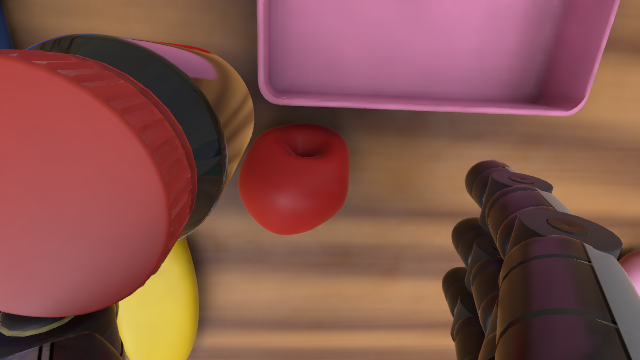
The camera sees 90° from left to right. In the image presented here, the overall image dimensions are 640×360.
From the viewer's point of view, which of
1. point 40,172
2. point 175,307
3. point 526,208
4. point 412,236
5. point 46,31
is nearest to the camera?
point 40,172

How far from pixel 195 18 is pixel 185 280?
0.477 ft

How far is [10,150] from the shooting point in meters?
0.060

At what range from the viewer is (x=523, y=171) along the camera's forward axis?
207mm

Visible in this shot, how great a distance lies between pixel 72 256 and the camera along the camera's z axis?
2.71 inches

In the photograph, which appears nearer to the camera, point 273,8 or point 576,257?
point 576,257

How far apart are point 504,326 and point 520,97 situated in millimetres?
166

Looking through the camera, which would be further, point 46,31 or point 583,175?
point 583,175

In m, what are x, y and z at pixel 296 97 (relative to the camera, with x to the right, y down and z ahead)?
(-0.011, -0.039, 0.152)

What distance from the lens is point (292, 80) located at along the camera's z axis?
17.3 centimetres

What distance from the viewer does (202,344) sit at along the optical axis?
0.235 meters

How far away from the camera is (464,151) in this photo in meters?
0.199

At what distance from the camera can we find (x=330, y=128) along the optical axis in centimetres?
17.0

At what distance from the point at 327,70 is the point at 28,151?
0.451ft

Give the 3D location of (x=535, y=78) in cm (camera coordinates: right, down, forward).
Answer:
(12.3, -5.8, 18.3)

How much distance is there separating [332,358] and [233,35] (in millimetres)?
237

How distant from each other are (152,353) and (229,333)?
1.99 inches

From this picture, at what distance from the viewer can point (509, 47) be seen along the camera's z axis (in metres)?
0.176

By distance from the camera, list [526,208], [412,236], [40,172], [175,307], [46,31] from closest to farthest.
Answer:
[40,172]
[526,208]
[46,31]
[175,307]
[412,236]

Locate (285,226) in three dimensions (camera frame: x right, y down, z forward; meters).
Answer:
(-0.017, 0.023, 0.156)

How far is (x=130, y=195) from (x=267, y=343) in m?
0.212

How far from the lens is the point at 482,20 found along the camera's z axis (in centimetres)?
17.0
